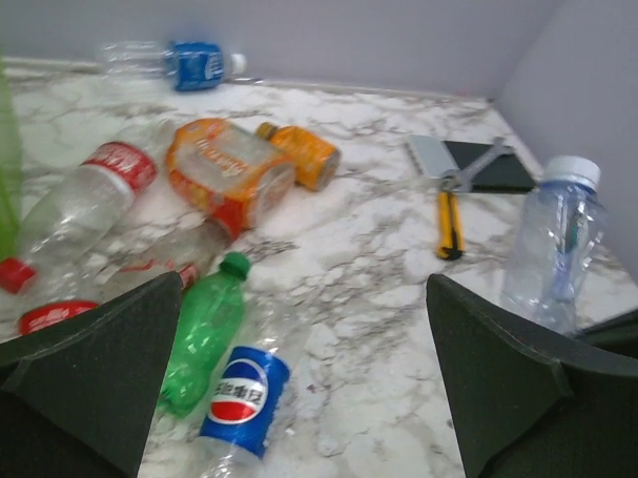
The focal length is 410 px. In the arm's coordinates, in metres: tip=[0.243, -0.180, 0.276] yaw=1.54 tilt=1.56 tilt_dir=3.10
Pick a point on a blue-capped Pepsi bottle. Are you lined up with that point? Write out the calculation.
Blue-capped Pepsi bottle: at (247, 399)
Where the gripper would land if it went straight down: (231, 427)
Error right in the image ~ 0.010 m
Error up in the image ~ 0.021 m
Image right, in the arm's axes = (cos(yaw), sin(yaw)) = (cos(1.54), sin(1.54)) = (0.031, 1.000)
Image up, in the arm's axes = (-sin(yaw), cos(yaw)) = (-1.000, 0.031)
Move = error right * image right + error up * image up = 0.010 * (0.031, 1.000) + 0.021 * (-1.000, 0.031) = (-0.021, 0.011) m
Goal = tip + move = (0.243, -0.180) + (-0.021, 0.011) = (0.222, -0.169) m
Length of the move = sqrt((-0.021)**2 + 0.011**2) = 0.024 m
Lined up (within 0.02 m)? 0.024 >= 0.02, so no
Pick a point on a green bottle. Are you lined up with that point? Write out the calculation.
Green bottle: at (211, 310)
Where the gripper would land if it went straight down: (231, 427)
Error right in the image ~ -0.029 m
Error up in the image ~ 0.096 m
Image right, in the arm's axes = (cos(yaw), sin(yaw)) = (cos(1.54), sin(1.54)) = (0.031, 1.000)
Image up, in the arm's axes = (-sin(yaw), cos(yaw)) = (-1.000, 0.031)
Move = error right * image right + error up * image up = -0.029 * (0.031, 1.000) + 0.096 * (-1.000, 0.031) = (-0.097, -0.026) m
Goal = tip + move = (0.243, -0.180) + (-0.097, -0.026) = (0.146, -0.206) m
Length of the move = sqrt((-0.097)**2 + (-0.026)**2) = 0.100 m
Lined up (within 0.02 m)? 0.100 >= 0.02, so no
